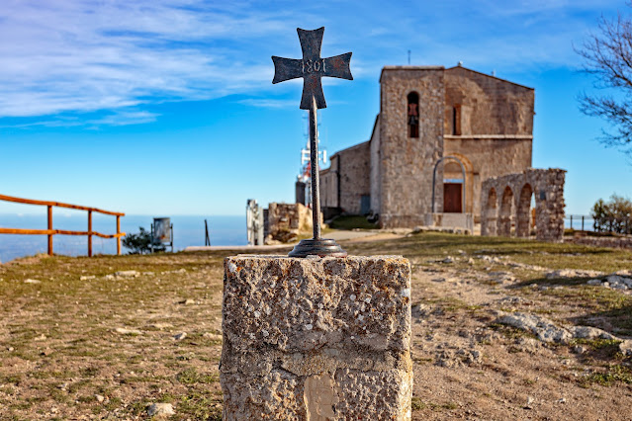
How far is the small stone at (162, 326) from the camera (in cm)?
518.6
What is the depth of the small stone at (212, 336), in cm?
485.9
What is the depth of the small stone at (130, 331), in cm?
491.0
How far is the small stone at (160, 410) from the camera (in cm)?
314.5
